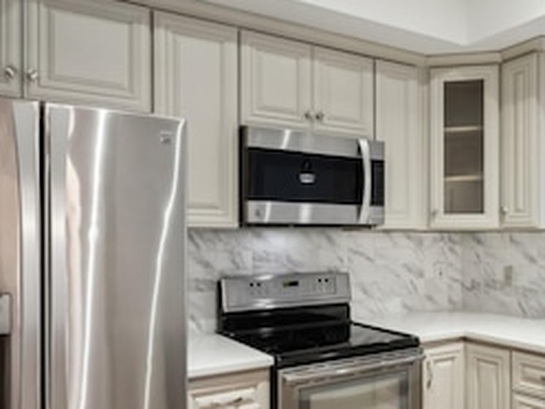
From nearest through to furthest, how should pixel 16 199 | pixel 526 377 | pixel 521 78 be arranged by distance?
pixel 16 199 < pixel 526 377 < pixel 521 78

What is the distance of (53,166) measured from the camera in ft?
5.38

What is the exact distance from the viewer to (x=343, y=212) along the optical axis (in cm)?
264

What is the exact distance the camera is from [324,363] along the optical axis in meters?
2.18

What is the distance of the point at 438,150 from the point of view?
9.89 feet

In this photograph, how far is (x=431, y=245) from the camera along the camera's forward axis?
3349 millimetres

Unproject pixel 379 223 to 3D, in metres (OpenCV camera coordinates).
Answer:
(0.54, 0.10, 2.76)

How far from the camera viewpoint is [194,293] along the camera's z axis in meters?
2.66

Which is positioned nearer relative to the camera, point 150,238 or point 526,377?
point 150,238

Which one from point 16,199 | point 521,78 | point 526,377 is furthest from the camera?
point 521,78

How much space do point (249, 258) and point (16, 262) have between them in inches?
52.9

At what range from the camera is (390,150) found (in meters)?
2.92

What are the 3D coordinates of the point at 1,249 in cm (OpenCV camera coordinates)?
(-69, 12, 157)

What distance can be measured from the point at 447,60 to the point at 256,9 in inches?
43.7

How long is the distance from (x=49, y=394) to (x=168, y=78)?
1.29 metres

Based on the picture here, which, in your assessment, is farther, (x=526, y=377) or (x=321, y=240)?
(x=321, y=240)

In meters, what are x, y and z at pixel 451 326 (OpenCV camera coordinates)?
(0.91, 0.62, 2.74)

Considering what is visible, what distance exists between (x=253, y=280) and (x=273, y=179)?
0.53 metres

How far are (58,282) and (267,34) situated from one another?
1.49 meters

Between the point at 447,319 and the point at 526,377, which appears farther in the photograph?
the point at 447,319

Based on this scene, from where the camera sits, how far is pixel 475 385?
8.48 feet

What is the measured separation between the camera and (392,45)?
2.87 metres

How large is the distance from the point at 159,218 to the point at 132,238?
10 centimetres
